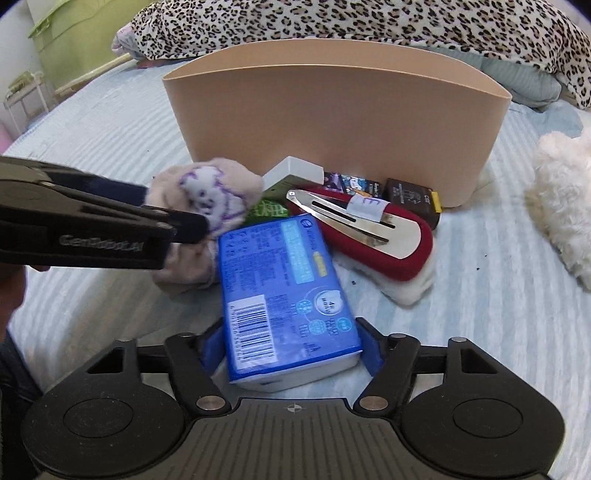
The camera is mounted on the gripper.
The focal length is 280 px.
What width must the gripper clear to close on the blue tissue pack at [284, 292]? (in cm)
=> Approx. 6.2 cm
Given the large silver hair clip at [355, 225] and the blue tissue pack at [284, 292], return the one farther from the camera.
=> The large silver hair clip
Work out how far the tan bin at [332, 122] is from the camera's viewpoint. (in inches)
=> Approx. 6.8 in
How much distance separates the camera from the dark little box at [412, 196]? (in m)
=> Approx. 0.190 m
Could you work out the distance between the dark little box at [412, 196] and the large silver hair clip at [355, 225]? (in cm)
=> Approx. 6.1 cm
